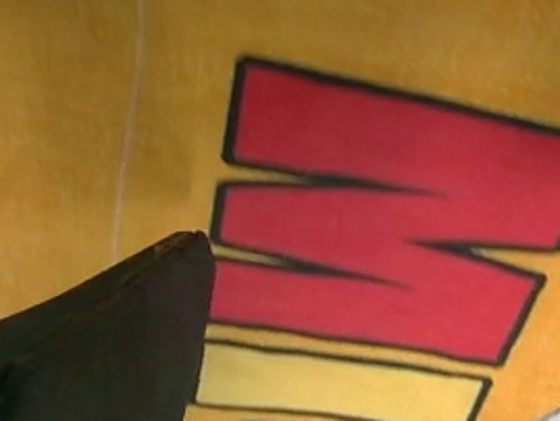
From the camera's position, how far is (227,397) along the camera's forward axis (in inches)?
8.77

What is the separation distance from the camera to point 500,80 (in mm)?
146

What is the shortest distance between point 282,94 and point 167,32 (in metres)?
0.02

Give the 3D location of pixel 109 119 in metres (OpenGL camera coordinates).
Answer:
(-0.032, 0.018, -0.164)

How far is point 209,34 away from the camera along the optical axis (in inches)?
5.84

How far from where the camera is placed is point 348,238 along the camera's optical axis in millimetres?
179

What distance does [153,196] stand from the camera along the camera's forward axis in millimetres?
177

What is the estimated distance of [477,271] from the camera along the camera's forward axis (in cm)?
18.1

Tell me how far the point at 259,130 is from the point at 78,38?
0.04 metres

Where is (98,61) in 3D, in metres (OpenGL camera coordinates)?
(-0.032, 0.027, -0.155)

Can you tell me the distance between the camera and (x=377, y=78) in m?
0.15

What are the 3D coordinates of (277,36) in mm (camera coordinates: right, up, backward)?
(0, 31, -147)

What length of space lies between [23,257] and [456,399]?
0.11 meters

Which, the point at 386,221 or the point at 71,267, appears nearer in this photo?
the point at 386,221

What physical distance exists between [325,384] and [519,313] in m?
0.06

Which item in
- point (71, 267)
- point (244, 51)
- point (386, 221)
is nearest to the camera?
point (244, 51)

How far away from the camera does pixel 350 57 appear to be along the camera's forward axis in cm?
14.8

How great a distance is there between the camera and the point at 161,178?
17.3 cm

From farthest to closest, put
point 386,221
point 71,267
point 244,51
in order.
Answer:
1. point 71,267
2. point 386,221
3. point 244,51

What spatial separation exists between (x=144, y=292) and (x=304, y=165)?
0.05 m

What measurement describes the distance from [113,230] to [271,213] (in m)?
0.04

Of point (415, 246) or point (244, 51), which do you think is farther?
point (415, 246)
